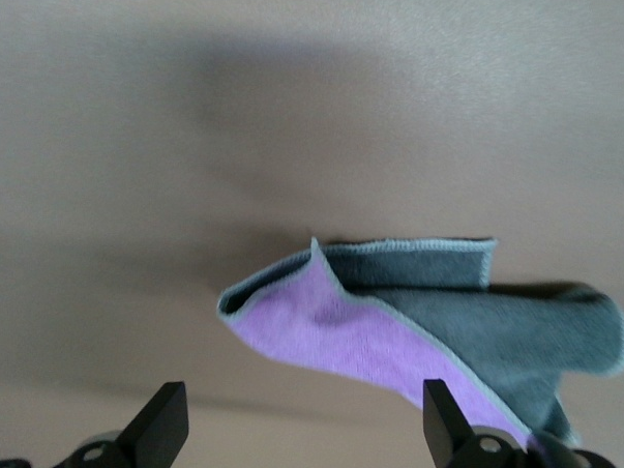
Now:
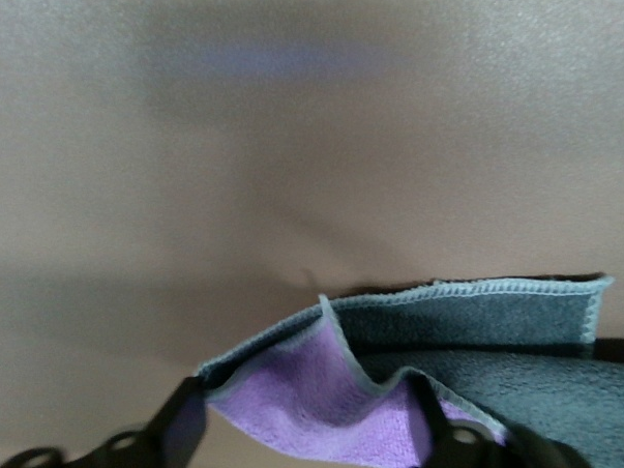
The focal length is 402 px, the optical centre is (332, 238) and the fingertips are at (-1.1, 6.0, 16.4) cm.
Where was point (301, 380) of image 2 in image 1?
[293, 301]
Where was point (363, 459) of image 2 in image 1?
[334, 364]
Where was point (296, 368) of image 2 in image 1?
[290, 293]
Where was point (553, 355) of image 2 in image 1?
[461, 291]
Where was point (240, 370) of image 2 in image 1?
[252, 296]
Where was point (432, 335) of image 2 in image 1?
[383, 278]
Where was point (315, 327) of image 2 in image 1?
[307, 264]
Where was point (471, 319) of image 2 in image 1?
[409, 267]
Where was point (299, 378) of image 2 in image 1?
[292, 300]
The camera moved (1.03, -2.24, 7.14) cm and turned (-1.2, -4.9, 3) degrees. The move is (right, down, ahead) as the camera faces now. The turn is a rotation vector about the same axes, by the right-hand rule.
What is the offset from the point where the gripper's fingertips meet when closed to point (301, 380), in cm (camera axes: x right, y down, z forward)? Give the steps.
Match in image 1: (293, 301)
Lens distortion: small
With the camera's turn undone = (293, 301) rotated by (1.2, 4.9, -3) degrees = (331, 293)
Disparity in y = 293 − 380 = -87 px
Pixels from centre = 293 − 238 = 55 px
Depth = (focal length × move down − pixels from centre × move ahead) ÷ disparity = (402 × (-2.24) − 55 × 7.14) ÷ (-87) = (-900.48 − 392.7) ÷ (-87) = -1293.18 ÷ (-87) = 14.9 cm
Right of the camera = (x − centre x) × depth ÷ focal length = (301 − 332) × 14.9 ÷ 402 = -1.1 cm
Down from the camera = (y − centre y) × depth ÷ focal length = (380 − 238) × 14.9 ÷ 402 = 5.3 cm
From the fingertips = (right, down, depth) − fingertips = (-1.1, 5.3, 14.9) − (-1.1, 6.0, 16.4) = (0.0, -0.7, -1.5) cm
Is that point where the fingertips would close? yes
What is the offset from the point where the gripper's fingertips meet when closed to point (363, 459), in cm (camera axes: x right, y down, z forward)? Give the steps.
Match in image 1: (334, 364)
Lens distortion: small
With the camera's turn undone = (334, 364) rotated by (1.2, 4.9, -3) degrees = (375, 354)
Disparity in y = 354 − 459 = -105 px
Pixels from centre = 354 − 238 = 116 px
Depth = (focal length × move down − pixels from centre × move ahead) ÷ disparity = (402 × (-2.24) − 116 × 7.14) ÷ (-105) = (-900.48 − 828.24) ÷ (-105) = -1728.72 ÷ (-105) = 16.5 cm
Right of the camera = (x − centre x) × depth ÷ focal length = (363 − 332) × 16.5 ÷ 402 = 1.3 cm
Down from the camera = (y − centre y) × depth ÷ focal length = (459 − 238) × 16.5 ÷ 402 = 9.1 cm
From the fingertips = (right, down, depth) − fingertips = (1.3, 9.1, 16.5) − (-1.1, 6.0, 16.4) = (2.4, 3.1, 0.1) cm
Is that point where the fingertips would close? no
